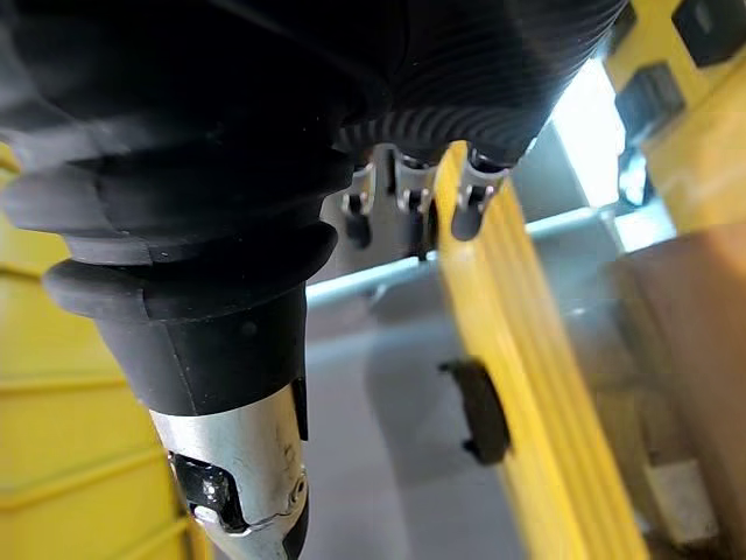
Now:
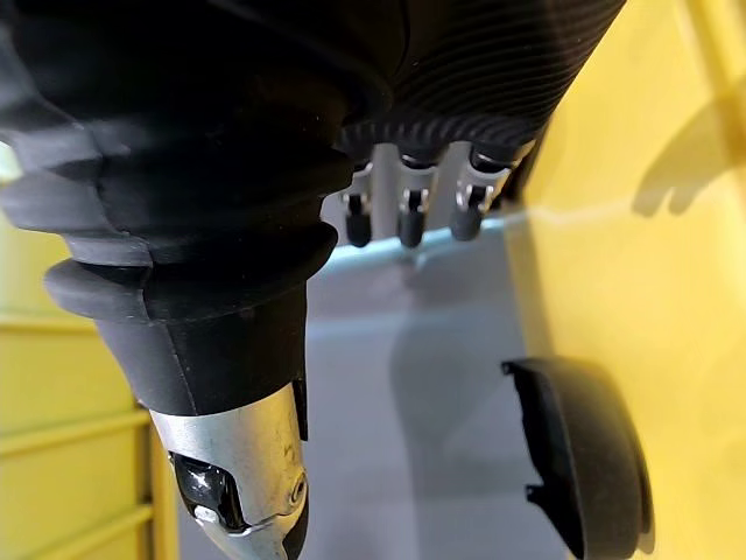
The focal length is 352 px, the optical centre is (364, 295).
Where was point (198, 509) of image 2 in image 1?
on the gripper
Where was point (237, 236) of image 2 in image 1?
on the gripper
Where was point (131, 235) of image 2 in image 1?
on the gripper
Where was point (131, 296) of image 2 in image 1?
on the gripper
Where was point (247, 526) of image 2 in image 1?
on the gripper
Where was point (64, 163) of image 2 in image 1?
on the gripper
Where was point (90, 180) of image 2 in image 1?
on the gripper
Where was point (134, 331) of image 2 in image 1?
on the gripper
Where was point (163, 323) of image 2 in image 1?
on the gripper
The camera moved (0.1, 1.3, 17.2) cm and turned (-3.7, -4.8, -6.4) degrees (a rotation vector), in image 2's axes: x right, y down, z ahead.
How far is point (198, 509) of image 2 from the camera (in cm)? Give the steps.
Same point in image 1: it moves with the camera, so can't triangulate
Depth by eye ≈ 9.1 cm
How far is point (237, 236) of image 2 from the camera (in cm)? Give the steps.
Same point in image 1: it moves with the camera, so can't triangulate
Depth by eye ≈ 5.9 cm
